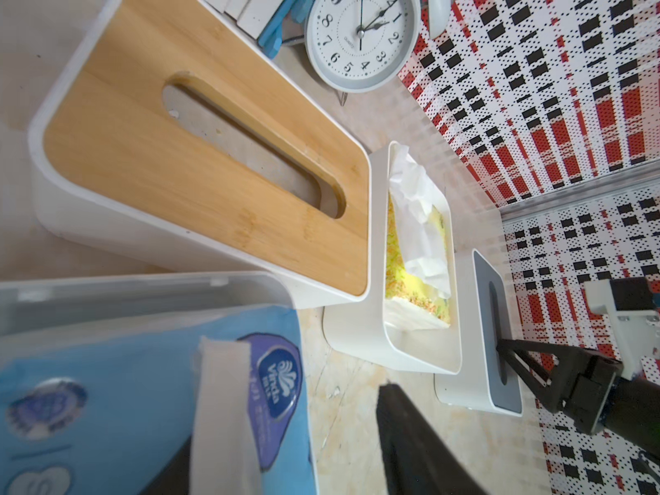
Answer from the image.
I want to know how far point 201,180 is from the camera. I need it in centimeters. approx. 11.8 centimeters
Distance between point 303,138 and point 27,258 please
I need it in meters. approx. 0.148 meters
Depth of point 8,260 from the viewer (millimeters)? approx. 106 millimeters
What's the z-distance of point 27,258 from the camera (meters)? approx. 0.110 meters
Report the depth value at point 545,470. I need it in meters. approx. 0.587 meters
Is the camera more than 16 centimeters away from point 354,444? yep
